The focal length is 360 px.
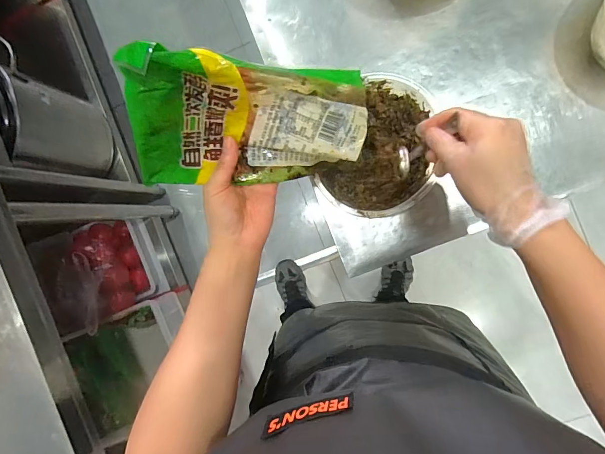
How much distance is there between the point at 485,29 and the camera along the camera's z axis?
0.461 m

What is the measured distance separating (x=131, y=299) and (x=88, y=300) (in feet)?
0.370

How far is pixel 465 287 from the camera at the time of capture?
48.55 inches

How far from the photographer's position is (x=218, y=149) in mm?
351

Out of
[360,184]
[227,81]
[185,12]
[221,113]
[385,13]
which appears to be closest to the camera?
[227,81]

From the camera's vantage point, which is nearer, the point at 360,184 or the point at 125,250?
the point at 360,184

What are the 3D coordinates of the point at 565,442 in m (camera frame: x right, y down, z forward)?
(0.152, 0.125, 0.209)

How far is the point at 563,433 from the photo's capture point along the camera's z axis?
8.51 inches

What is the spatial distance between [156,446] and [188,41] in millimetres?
1244

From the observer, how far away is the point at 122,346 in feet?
3.798

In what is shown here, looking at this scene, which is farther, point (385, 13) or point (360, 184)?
point (385, 13)

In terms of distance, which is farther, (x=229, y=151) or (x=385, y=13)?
(x=385, y=13)

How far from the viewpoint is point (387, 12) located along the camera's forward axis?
0.480 m

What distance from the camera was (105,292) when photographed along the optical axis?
3.461 feet

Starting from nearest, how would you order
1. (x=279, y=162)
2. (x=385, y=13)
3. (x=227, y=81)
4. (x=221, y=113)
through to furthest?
1. (x=227, y=81)
2. (x=221, y=113)
3. (x=279, y=162)
4. (x=385, y=13)

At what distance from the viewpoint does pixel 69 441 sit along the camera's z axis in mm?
569

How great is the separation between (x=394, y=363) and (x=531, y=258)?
0.482 feet

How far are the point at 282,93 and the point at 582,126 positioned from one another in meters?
0.401

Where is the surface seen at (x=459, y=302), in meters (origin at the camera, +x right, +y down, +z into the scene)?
(0.540, 0.259, 1.246)

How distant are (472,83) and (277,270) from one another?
0.951m

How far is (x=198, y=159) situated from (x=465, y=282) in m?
1.124

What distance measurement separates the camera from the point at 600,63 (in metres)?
0.448

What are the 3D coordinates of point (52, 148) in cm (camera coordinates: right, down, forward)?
(-64.8, -20.3, 94.1)
